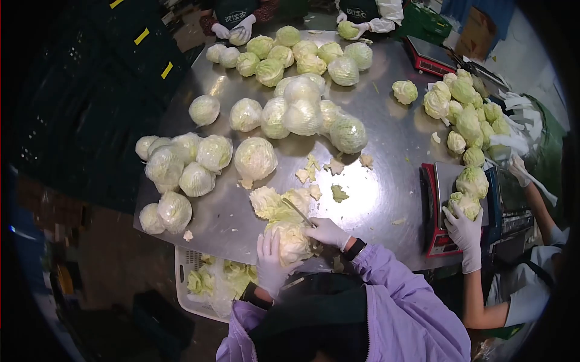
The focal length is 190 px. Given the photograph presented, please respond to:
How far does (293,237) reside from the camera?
446 millimetres

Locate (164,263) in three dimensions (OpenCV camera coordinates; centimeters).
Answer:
(-129.5, 86.1, 141.1)

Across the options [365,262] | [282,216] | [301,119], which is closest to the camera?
[365,262]

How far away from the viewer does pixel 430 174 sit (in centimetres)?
48.9

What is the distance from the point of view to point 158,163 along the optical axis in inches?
17.89

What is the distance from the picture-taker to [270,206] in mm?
594

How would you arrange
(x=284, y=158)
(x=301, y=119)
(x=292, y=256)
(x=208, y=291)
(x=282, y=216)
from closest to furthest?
1. (x=292, y=256)
2. (x=301, y=119)
3. (x=282, y=216)
4. (x=284, y=158)
5. (x=208, y=291)

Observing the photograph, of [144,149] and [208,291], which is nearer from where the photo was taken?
[144,149]

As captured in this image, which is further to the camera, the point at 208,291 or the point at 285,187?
the point at 208,291

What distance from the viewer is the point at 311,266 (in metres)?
0.52

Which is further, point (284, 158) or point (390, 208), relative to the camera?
point (284, 158)

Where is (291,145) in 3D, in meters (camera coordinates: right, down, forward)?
(-0.004, -0.120, 0.670)

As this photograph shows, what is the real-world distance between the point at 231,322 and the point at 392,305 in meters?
0.27

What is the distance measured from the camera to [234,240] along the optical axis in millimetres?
574

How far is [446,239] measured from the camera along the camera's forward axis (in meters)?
0.43

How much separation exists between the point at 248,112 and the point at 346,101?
0.41 meters

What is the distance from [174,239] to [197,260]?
485 millimetres

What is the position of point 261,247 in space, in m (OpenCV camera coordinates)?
(-0.076, 0.172, 0.440)

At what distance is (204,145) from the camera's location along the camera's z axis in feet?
1.81

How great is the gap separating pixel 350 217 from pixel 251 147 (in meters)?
0.37

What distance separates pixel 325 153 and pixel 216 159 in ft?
1.19

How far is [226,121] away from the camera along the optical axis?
2.457ft

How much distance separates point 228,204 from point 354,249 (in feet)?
1.44
